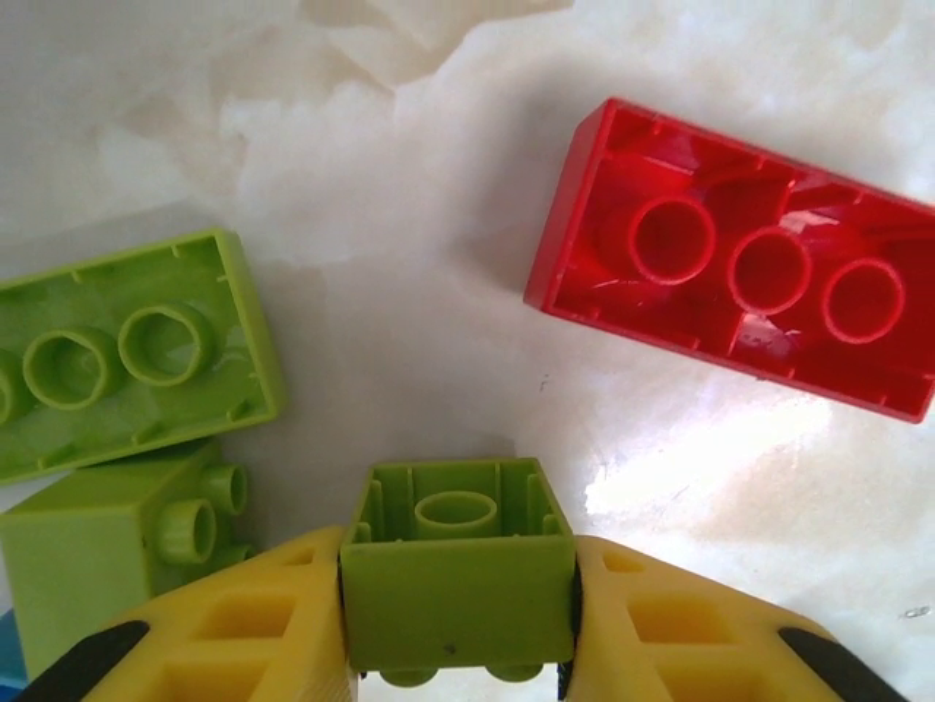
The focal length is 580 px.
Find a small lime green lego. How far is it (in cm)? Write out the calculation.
Pixel: (456, 575)
Endpoints: (341, 578), (576, 566)
Apparent span = sqrt((576 - 341)^2 + (578 - 566)^2) = 235 px
Real span ≈ 3.1 cm
Distance = focal length * real span / apparent span = 580 * 3.1 / 235 = 7.7 cm
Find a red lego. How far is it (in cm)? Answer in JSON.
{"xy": [738, 280], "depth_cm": 9.2}
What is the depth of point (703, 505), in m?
0.12
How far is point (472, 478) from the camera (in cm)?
10.3
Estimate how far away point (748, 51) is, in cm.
10.1
